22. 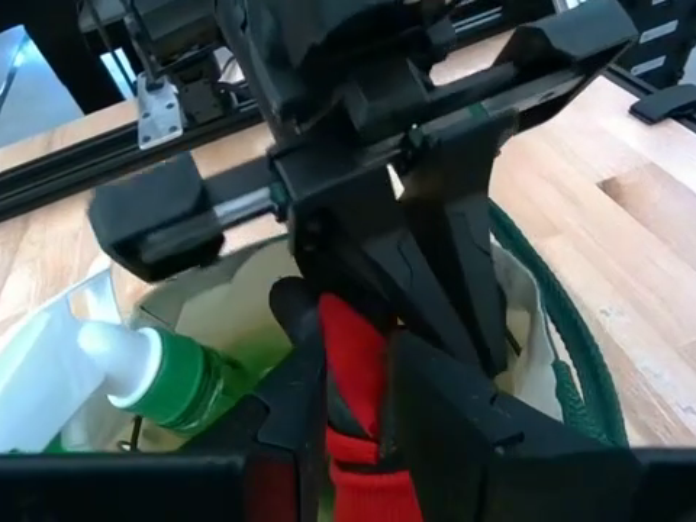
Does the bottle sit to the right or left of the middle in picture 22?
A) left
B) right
A
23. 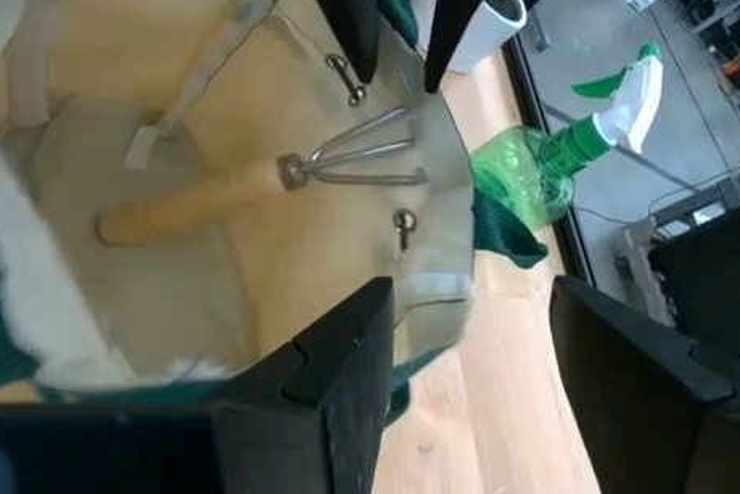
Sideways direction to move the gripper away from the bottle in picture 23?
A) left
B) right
A
